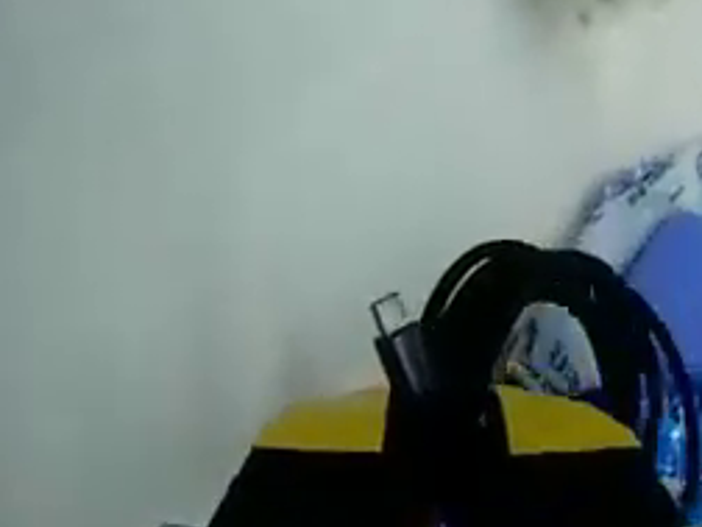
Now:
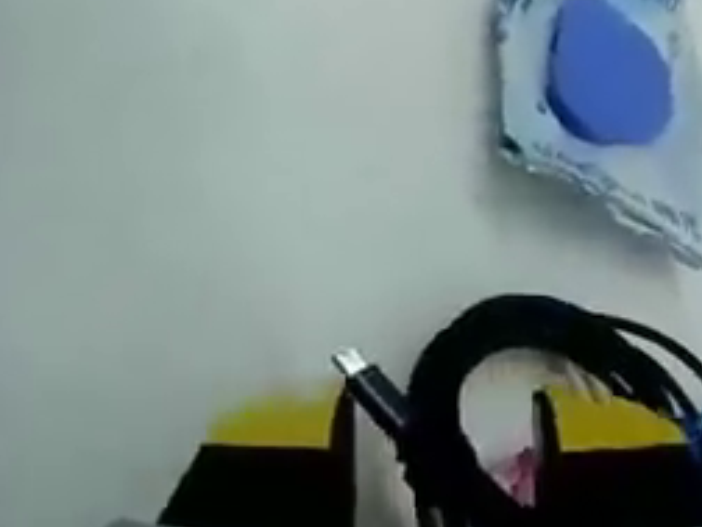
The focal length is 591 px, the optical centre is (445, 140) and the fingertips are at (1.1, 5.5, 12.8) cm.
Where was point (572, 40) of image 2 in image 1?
[659, 255]
